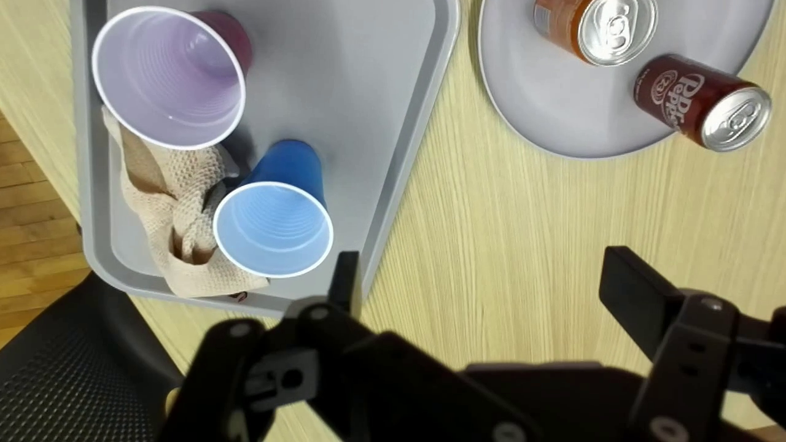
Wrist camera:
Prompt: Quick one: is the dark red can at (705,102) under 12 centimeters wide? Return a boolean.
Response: true

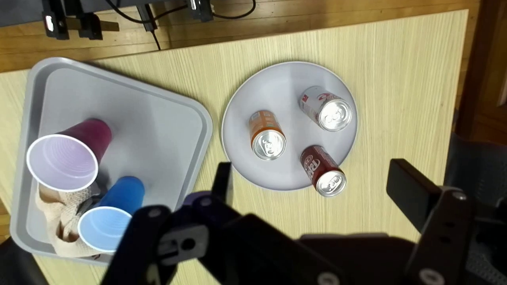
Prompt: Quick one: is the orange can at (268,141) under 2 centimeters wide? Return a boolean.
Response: false

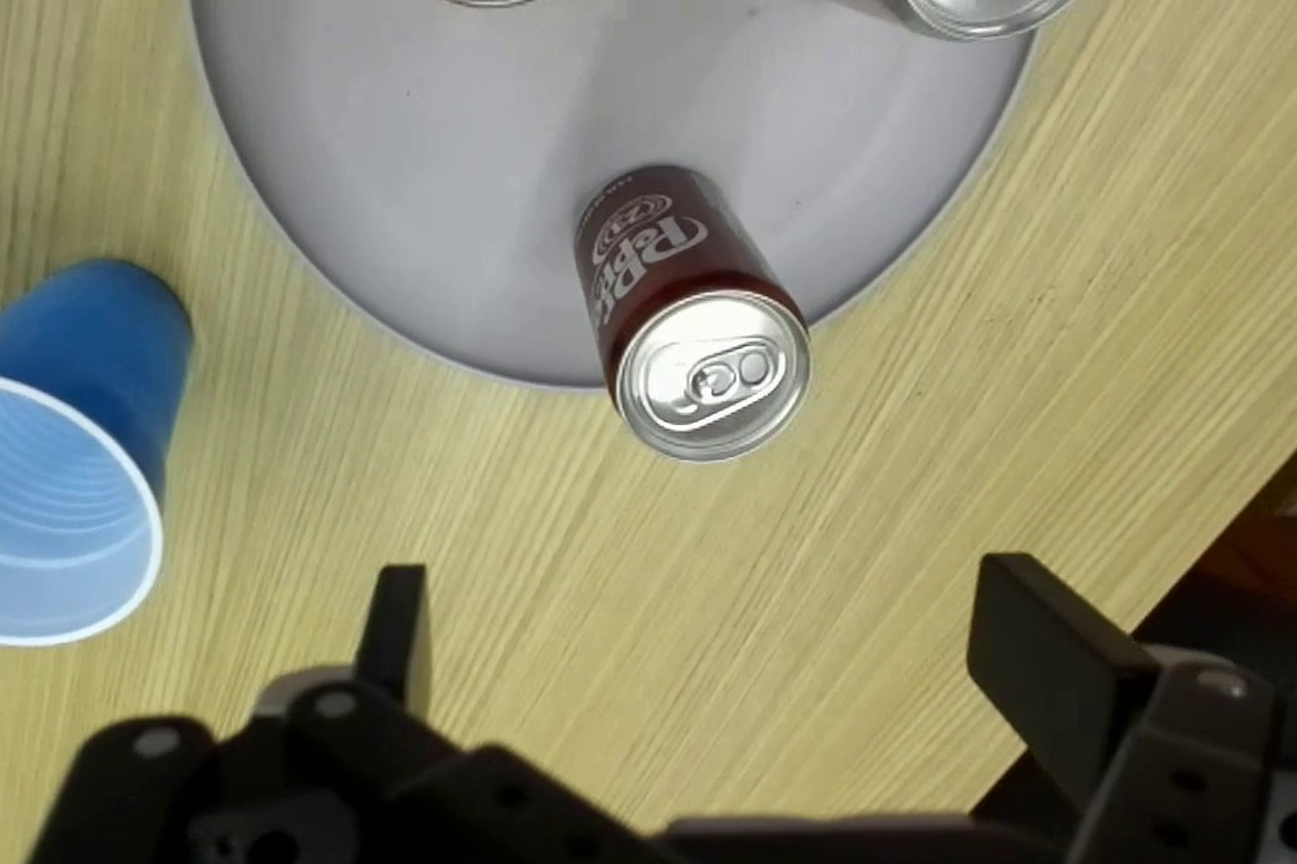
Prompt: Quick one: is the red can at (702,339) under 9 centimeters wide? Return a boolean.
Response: true

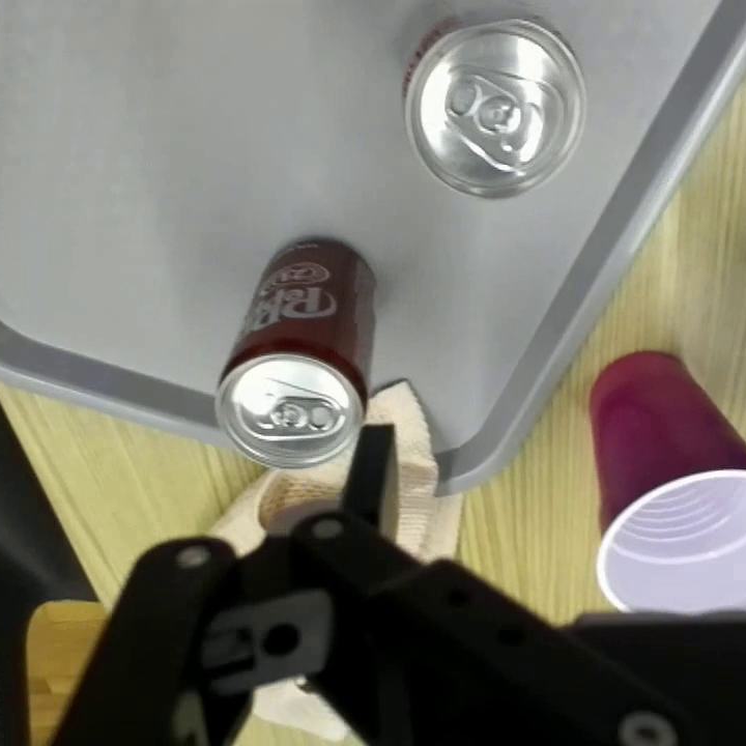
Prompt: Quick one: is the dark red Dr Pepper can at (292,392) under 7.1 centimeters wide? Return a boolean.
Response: true

